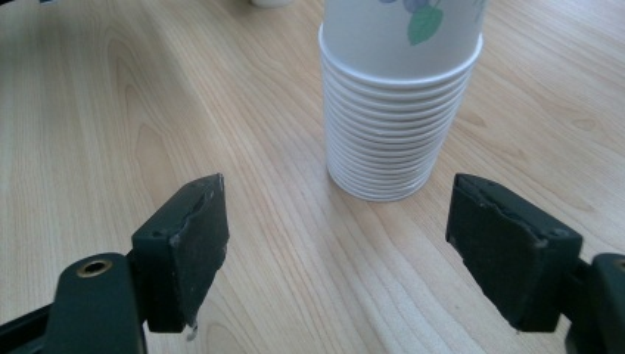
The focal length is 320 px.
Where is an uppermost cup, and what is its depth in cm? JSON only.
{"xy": [400, 40], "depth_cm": 11.5}
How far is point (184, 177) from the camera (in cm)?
22.8
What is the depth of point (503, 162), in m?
0.216
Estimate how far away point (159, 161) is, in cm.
23.9
